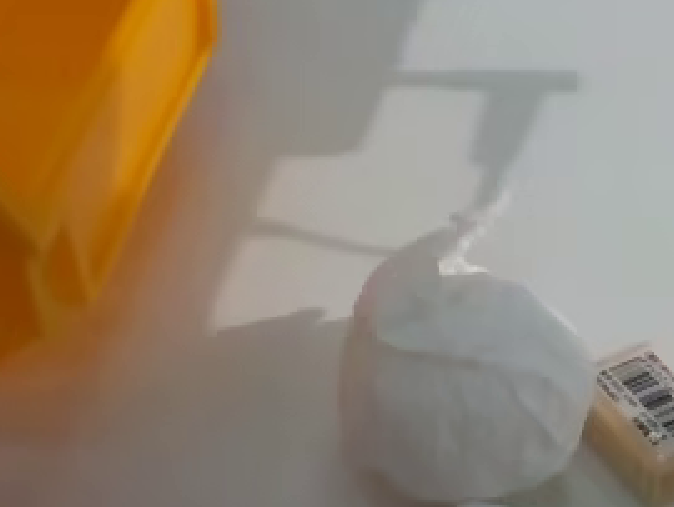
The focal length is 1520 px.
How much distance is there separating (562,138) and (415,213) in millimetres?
50

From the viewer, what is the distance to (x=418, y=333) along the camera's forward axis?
29.5cm

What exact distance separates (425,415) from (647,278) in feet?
0.311

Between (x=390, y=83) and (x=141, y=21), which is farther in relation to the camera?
(x=390, y=83)

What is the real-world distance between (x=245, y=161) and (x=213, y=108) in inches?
1.04

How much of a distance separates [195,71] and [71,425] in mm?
101

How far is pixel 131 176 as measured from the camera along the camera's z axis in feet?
1.147

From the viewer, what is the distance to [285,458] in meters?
0.329

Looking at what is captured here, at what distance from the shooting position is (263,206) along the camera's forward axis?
39.4 centimetres

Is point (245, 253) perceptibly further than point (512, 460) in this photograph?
Yes

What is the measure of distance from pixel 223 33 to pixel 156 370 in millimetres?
141

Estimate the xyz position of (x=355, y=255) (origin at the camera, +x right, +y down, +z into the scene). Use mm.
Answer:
(5, 1, 378)

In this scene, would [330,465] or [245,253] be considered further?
[245,253]

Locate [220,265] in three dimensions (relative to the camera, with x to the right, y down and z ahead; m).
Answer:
(-0.029, 0.003, 0.377)

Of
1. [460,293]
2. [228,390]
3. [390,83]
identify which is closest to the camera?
[460,293]

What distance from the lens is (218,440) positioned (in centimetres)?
33.3

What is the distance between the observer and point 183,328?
1.183 ft

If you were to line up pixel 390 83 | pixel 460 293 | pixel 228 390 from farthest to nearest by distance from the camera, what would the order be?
pixel 390 83 > pixel 228 390 > pixel 460 293

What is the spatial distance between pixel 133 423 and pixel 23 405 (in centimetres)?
2.6

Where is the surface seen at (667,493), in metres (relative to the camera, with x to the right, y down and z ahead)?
(0.067, 0.049, 0.310)

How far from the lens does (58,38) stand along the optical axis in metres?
0.391

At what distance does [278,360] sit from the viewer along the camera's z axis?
0.351 meters

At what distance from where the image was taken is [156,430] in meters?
0.337
